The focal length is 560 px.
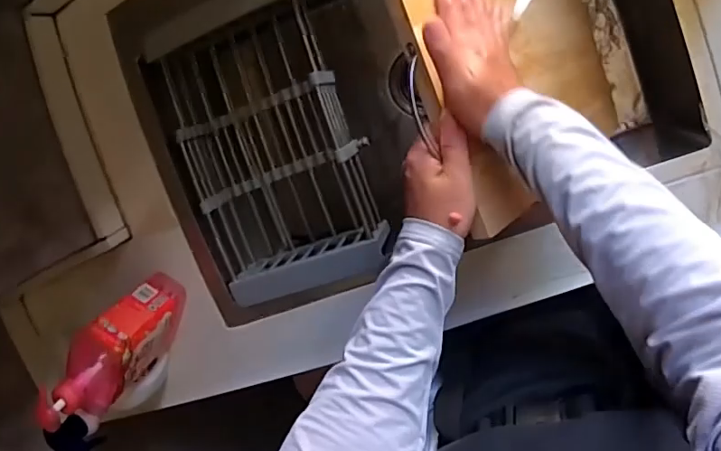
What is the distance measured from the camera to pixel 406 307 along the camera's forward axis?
18.25 inches

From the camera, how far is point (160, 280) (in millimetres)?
731

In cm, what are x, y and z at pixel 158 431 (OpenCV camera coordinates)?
(-43.6, 41.1, 104.5)

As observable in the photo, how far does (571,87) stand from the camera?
598 mm

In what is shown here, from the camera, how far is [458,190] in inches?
18.02

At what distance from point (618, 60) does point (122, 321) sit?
2.475 feet

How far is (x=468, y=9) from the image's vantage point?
1.549ft

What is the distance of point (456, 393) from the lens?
48.9 centimetres

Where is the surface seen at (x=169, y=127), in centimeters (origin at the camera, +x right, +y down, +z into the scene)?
(-25.1, -12.3, 68.1)

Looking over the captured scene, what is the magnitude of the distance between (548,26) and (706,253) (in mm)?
356

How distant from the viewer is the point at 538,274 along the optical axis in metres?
0.629

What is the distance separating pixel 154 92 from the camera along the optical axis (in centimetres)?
67.6

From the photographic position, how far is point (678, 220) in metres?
0.347

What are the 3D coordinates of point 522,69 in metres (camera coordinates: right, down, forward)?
(0.168, -0.167, 0.560)

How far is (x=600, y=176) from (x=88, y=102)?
0.657 metres
